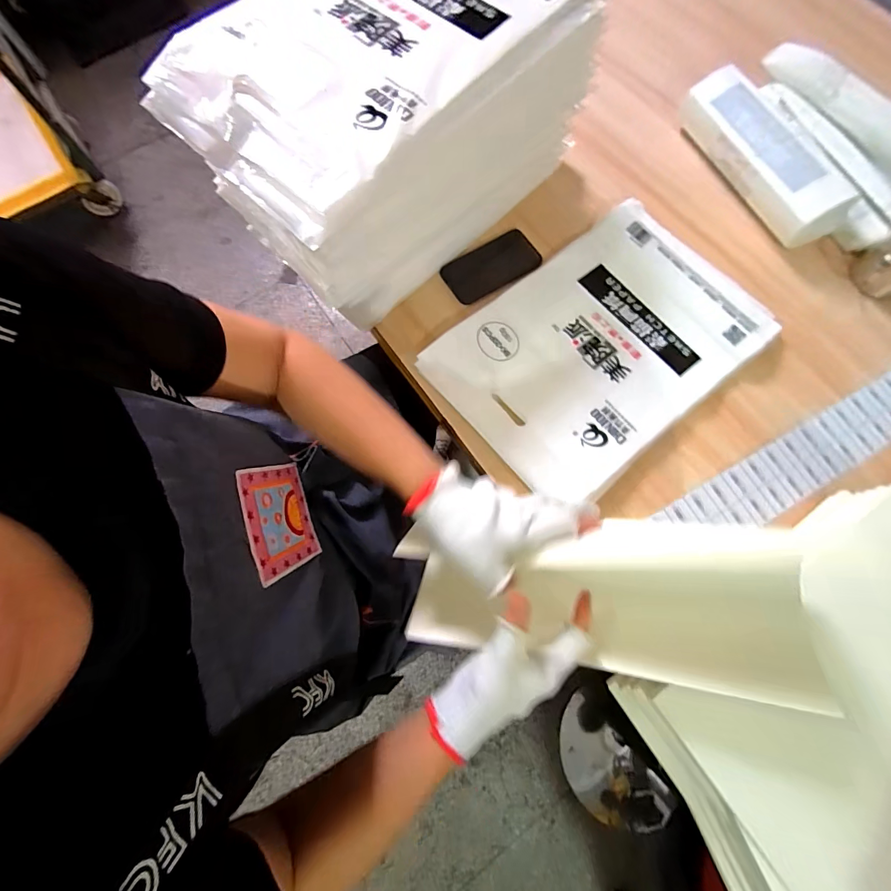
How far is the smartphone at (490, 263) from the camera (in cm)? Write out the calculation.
Opposite edges: (449, 289), (533, 245)
Physical span parallel to the image plane ≈ 15.0 cm
Span in the image = √((533 − 449)² + (289 − 245)²) = 95 px
Focal length ≈ 390 px
Distance = focal length × physical span / span in the image = 390 × 15.0 / 95 = 61.6 cm
